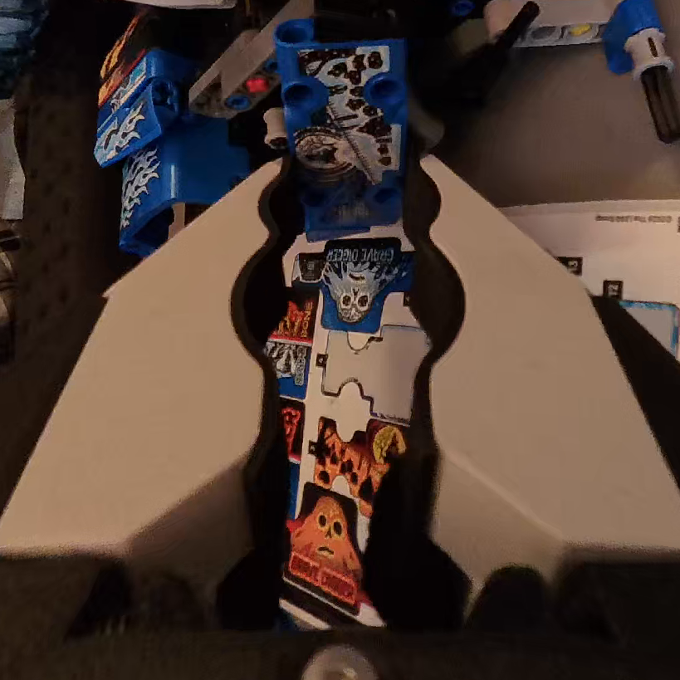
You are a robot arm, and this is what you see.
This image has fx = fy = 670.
### I want to know how far point (20,464) is from point (628,418).
[A] 9.7 cm [B] 6.6 cm
B

### How long would a straight line from point (579,370) to point (198,130) be?
[A] 11.6 cm [B] 24.6 cm
A

### What distance is point (198,130) from the camera at?
[A] 28.5 cm [B] 5.2 cm [C] 16.2 cm [D] 9.2 cm
C

### Judge whether point (628,418) lies more than 4 cm away from the camera.
[A] No [B] Yes
B

### Which is at a greater distance from the camera, point (432,252) or point (484,29)?
[A] point (432,252) [B] point (484,29)
B

### Report the depth value at point (579,370).
[A] 13.2 cm [B] 8.3 cm
B

